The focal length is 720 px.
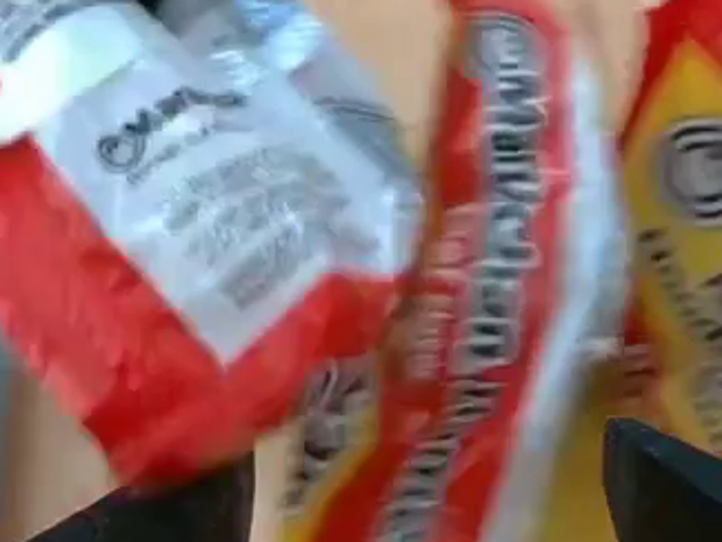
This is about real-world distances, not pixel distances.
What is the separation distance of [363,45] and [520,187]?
166 mm

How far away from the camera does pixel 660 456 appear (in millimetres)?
89

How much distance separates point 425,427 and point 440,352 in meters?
0.013

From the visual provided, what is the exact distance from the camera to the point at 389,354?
0.121 metres

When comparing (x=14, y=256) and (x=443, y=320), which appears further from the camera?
(x=443, y=320)

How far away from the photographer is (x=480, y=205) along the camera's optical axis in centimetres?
12.7

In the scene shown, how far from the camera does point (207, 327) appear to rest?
0.075 m

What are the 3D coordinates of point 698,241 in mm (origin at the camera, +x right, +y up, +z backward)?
(70, 6, -148)

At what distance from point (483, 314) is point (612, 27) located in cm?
19.9

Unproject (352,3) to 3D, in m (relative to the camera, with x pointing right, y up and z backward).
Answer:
(-0.003, 0.103, -0.285)

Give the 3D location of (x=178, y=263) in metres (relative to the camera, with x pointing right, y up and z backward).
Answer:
(-0.019, 0.001, -0.076)

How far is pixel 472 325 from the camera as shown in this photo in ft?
0.394

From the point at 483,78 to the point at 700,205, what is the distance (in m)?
0.054

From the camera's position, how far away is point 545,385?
0.386ft

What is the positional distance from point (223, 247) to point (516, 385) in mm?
60

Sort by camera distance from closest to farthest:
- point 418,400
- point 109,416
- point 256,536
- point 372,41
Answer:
point 109,416, point 418,400, point 256,536, point 372,41

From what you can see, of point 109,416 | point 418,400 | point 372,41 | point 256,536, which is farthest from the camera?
point 372,41

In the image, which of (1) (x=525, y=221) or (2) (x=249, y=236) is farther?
(1) (x=525, y=221)

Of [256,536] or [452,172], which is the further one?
[256,536]

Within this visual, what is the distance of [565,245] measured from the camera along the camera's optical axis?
0.410ft

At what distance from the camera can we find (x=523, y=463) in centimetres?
11.5

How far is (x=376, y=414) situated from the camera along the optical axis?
12.0 centimetres

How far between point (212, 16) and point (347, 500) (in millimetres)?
82
